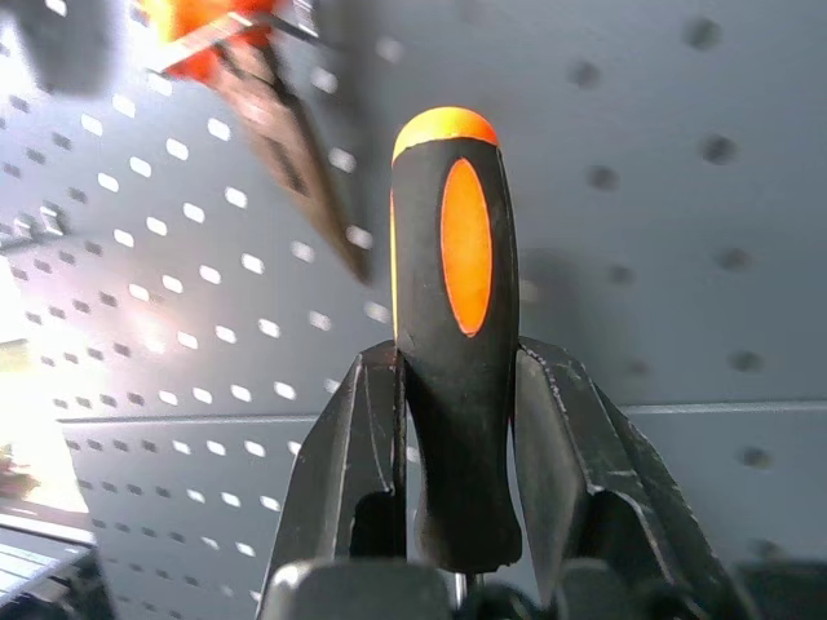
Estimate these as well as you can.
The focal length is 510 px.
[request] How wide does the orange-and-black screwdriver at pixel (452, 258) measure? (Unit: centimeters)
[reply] I'd put it at 2.1 centimeters.
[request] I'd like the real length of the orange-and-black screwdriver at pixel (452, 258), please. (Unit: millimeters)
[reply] Roughly 82 millimeters at its longest.
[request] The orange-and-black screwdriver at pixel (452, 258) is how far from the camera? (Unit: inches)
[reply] 3.4 inches from the camera.
